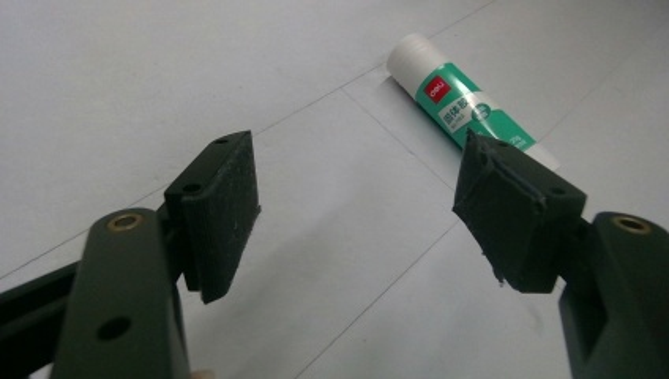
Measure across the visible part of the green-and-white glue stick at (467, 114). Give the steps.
True span ~ 2.4 cm
Edges: (450, 134), (486, 95)
Span in the image = sqrt((486 - 450)**2 + (134 - 95)**2) = 53 px
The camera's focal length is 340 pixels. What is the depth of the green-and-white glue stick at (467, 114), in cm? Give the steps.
Distance = focal length * true span / span in the image = 340 * 2.4 / 53 = 15.4 cm
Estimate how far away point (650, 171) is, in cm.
18.3
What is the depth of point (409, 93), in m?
0.182
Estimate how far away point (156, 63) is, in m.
0.177
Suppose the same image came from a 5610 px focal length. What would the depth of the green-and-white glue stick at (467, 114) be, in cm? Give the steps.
Distance = focal length * true span / span in the image = 5610 * 2.4 / 53 = 254.0 cm
